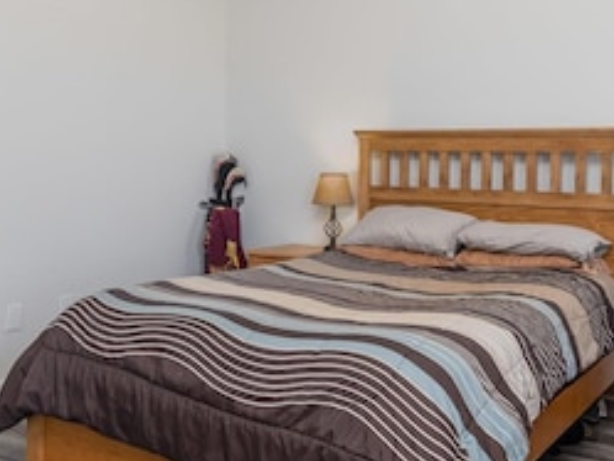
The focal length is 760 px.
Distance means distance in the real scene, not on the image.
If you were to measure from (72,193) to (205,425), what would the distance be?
247 centimetres

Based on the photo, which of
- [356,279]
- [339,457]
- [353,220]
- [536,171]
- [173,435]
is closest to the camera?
[339,457]

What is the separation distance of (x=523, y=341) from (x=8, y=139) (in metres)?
2.84

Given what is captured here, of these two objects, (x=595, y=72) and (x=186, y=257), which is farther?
(x=186, y=257)

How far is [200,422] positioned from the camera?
2.23m

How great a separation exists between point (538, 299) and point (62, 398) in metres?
1.72

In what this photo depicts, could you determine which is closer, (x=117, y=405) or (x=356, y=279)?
(x=117, y=405)

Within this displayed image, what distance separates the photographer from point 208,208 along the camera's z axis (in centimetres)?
511

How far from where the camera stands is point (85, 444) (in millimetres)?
2670

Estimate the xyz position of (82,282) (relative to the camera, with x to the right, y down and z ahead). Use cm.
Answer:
(-126, 28, 445)

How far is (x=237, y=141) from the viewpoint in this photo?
17.2ft

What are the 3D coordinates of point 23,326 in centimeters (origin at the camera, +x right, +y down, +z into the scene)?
(-148, 49, 416)

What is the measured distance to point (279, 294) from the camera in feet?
9.35

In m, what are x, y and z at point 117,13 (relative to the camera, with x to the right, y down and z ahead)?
(-1.11, -1.29, 4.46)

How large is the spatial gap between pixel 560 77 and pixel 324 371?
2502 mm

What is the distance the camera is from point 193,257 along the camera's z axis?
5.12m

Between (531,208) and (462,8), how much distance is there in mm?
1215

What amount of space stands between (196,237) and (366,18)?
1.83 m

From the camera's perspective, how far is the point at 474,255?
3677 mm

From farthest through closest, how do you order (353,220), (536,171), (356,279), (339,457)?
1. (353,220)
2. (536,171)
3. (356,279)
4. (339,457)

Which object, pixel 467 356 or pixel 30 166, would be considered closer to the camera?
pixel 467 356

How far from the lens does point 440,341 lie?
2202 millimetres

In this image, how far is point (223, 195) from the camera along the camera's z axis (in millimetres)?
5056
